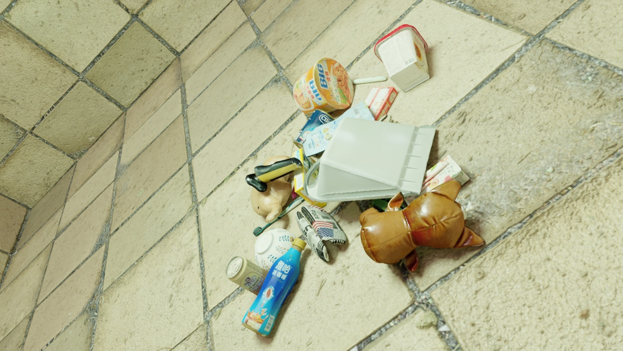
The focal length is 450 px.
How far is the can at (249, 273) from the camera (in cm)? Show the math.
Opposite edges: (228, 263), (263, 282)
Actual span across the line of sight ≈ 8.9 cm
Apparent span = √((263 − 228)² + (282 − 263)²) = 40 px
Depth = focal length × actual span ÷ apparent span = 450 × 8.9 ÷ 40 = 100.1 cm
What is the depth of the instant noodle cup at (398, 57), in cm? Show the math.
Opposite edges: (390, 31), (422, 82)
Actual span across the line of sight ≈ 14.9 cm
Apparent span = √((422 − 390)² + (82 − 31)²) = 60 px
Depth = focal length × actual span ÷ apparent span = 450 × 14.9 ÷ 60 = 111.8 cm
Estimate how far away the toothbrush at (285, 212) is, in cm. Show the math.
Opposite edges: (253, 234), (302, 197)
Actual span across the line of sight ≈ 15.7 cm
Apparent span = √((302 − 253)² + (234 − 197)²) = 61 px
Depth = focal length × actual span ÷ apparent span = 450 × 15.7 ÷ 61 = 115.8 cm
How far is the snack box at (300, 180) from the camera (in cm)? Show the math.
Opposite edges: (300, 148), (319, 207)
Actual span across the line of sight ≈ 15.2 cm
Apparent span = √((319 − 300)² + (207 − 148)²) = 62 px
Depth = focal length × actual span ÷ apparent span = 450 × 15.2 ÷ 62 = 110.3 cm
